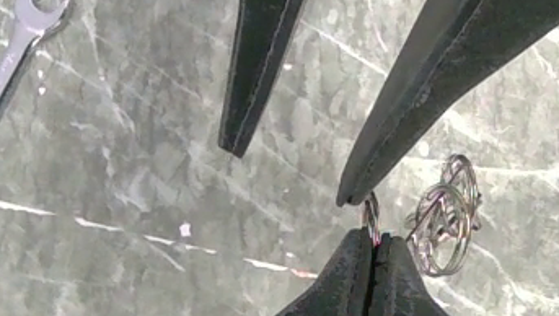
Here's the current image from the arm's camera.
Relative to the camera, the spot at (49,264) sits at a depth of 0.42 m.
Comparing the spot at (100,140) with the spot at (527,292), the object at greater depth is the spot at (100,140).
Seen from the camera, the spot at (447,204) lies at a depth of 0.39 m.
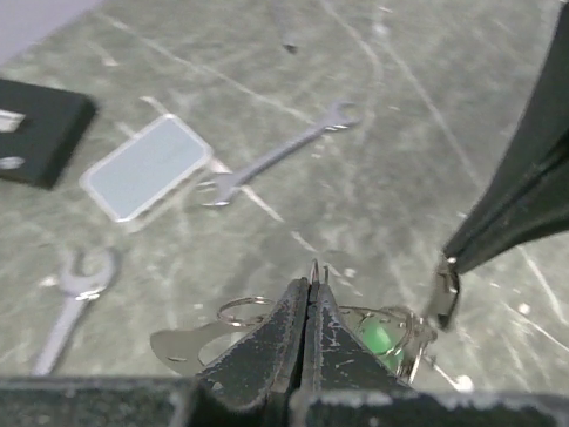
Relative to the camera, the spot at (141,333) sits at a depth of 0.42 m.
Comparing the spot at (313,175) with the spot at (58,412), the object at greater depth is the spot at (313,175).
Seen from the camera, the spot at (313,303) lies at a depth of 0.12 m.
